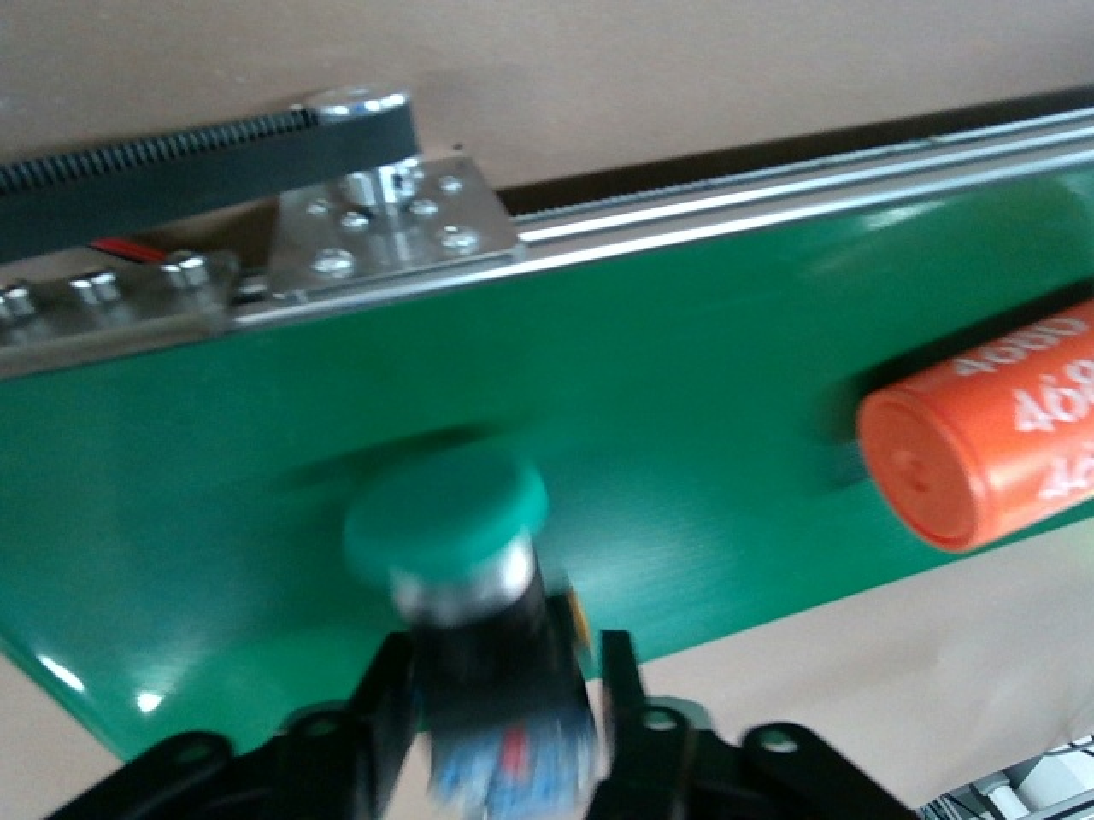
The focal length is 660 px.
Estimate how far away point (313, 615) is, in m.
0.168
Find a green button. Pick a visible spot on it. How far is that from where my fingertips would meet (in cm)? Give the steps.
Where the fingertips would meet: pixel (510, 667), depth ~ 16.4 cm
Green button: pixel (448, 520), depth ~ 12.7 cm
Ahead = object depth - fingertip depth = 12.7 - 16.4 = -3.7 cm
Right of the fingertips ~ -1.0 cm
Down from the fingertips ~ -4.2 cm
Total distance = sqrt(ahead**2 + right**2 + down**2) = sqrt((-3.7)**2 + (-1.0)**2 + (-4.2)**2) = 5.7 cm
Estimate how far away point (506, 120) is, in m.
0.179
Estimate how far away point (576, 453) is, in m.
0.159
